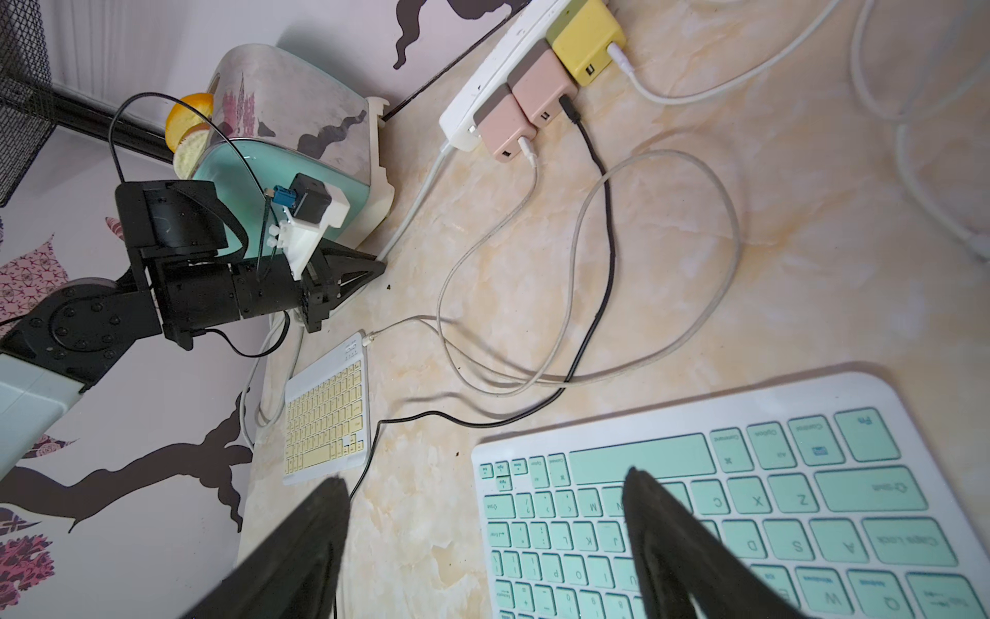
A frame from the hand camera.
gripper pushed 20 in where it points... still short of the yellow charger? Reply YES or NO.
NO

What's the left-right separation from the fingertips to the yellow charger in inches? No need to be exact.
right by 3 in

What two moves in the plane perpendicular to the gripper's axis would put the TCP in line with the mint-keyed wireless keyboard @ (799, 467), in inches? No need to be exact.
right by 6 in and down by 2 in

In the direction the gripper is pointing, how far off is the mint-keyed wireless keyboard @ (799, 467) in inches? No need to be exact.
2 in

